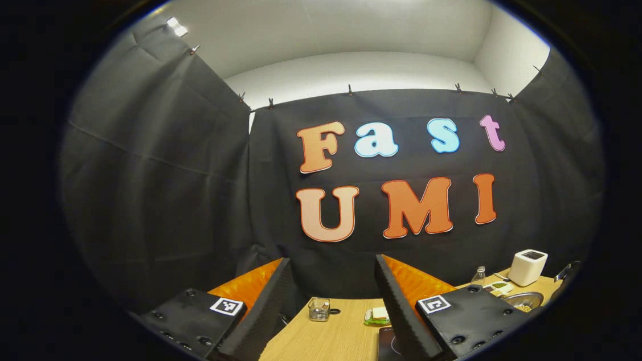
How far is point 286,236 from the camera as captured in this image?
915 millimetres

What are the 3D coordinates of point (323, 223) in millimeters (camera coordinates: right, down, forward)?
(10, 239, 868)

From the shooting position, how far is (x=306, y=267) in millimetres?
850

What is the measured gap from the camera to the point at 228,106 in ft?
2.746

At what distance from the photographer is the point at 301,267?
2.813 ft

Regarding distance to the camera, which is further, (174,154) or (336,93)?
(336,93)

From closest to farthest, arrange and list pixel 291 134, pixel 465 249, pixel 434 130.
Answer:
pixel 465 249 → pixel 434 130 → pixel 291 134

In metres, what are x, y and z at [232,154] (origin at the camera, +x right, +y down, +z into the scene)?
(-0.467, -0.152, 0.868)

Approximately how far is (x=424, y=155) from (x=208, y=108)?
1.072 m

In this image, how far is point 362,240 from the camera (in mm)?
794

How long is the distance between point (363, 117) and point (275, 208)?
0.763 metres

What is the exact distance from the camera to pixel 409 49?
170.7 cm

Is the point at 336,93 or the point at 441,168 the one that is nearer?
the point at 441,168

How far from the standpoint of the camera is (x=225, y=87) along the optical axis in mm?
778

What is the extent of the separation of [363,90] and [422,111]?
1.371 ft

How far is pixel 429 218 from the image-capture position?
72.0cm

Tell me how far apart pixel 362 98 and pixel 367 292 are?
124.5cm

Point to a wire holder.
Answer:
(318, 309)
